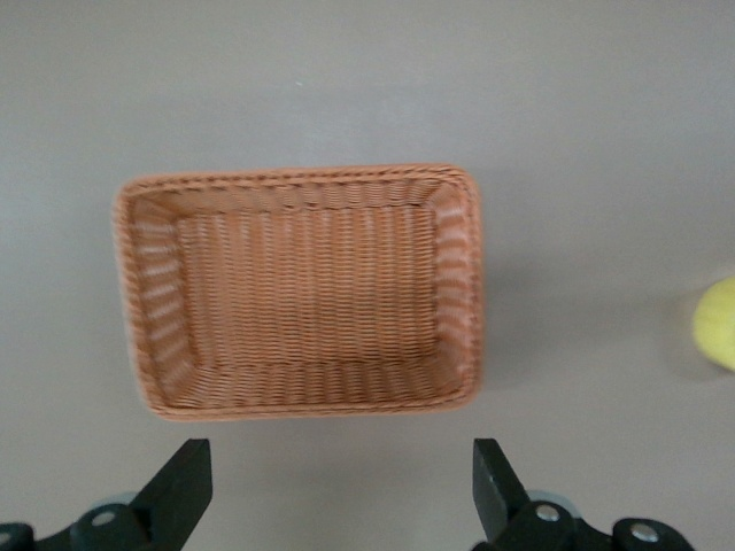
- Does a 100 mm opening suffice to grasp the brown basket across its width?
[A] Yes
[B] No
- B
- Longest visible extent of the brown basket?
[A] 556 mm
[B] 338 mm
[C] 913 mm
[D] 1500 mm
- B
